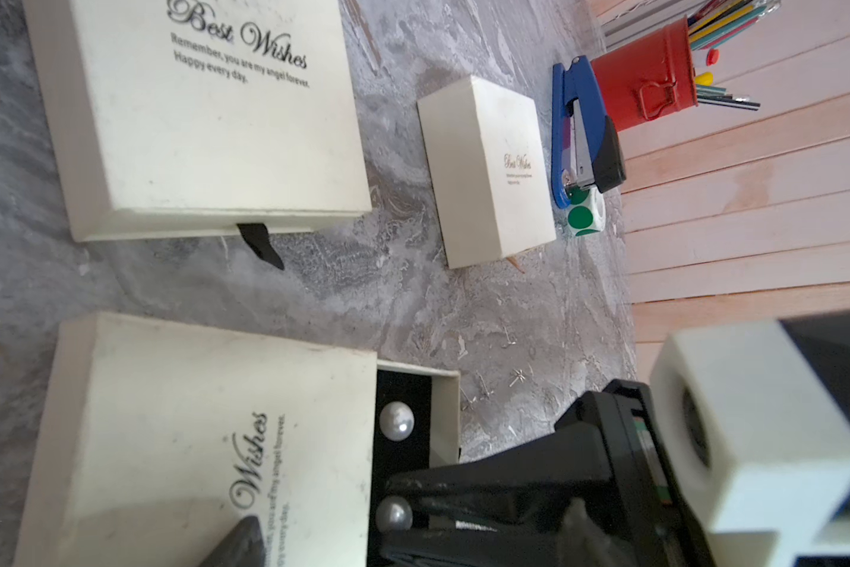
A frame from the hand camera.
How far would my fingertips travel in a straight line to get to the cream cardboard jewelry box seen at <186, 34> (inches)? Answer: About 4.8 inches.
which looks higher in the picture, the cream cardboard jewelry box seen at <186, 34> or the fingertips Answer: The cream cardboard jewelry box seen at <186, 34>.
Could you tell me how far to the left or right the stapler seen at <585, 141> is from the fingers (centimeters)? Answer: 16.9 centimeters to the right.
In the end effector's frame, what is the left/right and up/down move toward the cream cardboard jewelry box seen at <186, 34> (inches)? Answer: 2.1 inches to the left / 3.9 inches up.
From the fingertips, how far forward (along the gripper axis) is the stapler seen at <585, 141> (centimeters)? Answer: About 34.6 centimeters.
